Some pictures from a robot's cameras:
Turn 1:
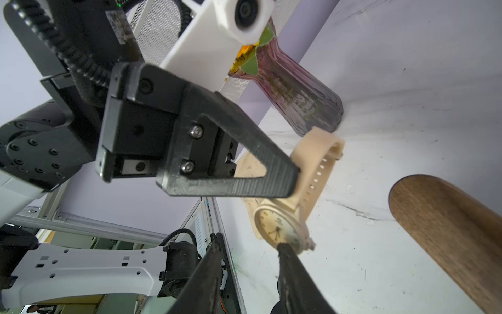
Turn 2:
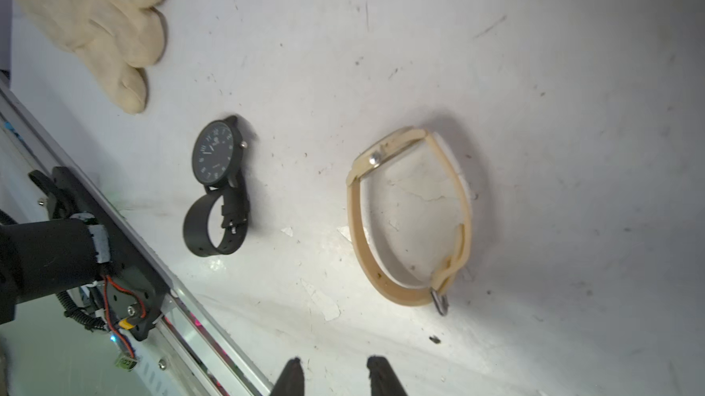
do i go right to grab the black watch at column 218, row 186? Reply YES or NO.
NO

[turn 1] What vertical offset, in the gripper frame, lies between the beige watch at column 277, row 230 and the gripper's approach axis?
1 cm up

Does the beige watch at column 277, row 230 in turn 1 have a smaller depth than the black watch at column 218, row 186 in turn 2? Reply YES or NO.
YES

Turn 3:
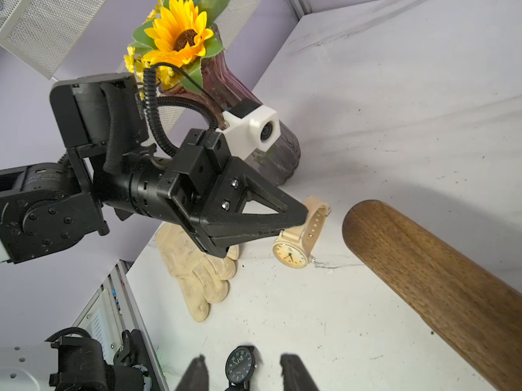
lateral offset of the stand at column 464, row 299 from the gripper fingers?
14 cm right

